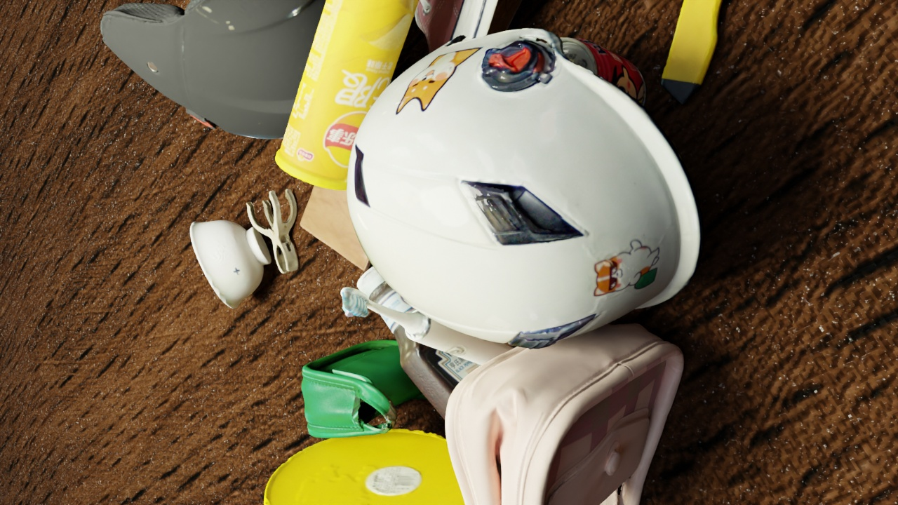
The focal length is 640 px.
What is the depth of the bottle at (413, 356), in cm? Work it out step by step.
Edge pixels: (357, 282), (461, 379)
Physical span parallel to the image plane ≈ 13.5 cm
Apparent span = sqrt((461 - 357)^2 + (379 - 282)^2) = 142 px
Distance from the camera = focal length * physical span / apparent span = 640 * 13.5 / 142 = 60.8 cm
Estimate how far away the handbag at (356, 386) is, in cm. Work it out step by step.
Edge pixels: (301, 391), (420, 391)
Physical span parallel to the image plane ≈ 11.7 cm
Apparent span = 420 - 301 = 119 px
Distance from the camera = focal length * physical span / apparent span = 640 * 11.7 / 119 = 62.9 cm
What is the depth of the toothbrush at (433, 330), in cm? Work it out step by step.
Edge pixels: (341, 295), (500, 354)
Physical span parallel to the image plane ≈ 14.0 cm
Apparent span = sqrt((500 - 341)^2 + (354 - 295)^2) = 170 px
Distance from the camera = focal length * physical span / apparent span = 640 * 14.0 / 170 = 52.7 cm
